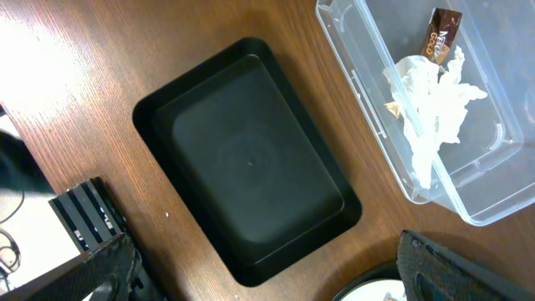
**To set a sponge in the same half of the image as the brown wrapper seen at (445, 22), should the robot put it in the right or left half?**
Right

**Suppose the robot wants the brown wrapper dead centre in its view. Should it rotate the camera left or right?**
Right

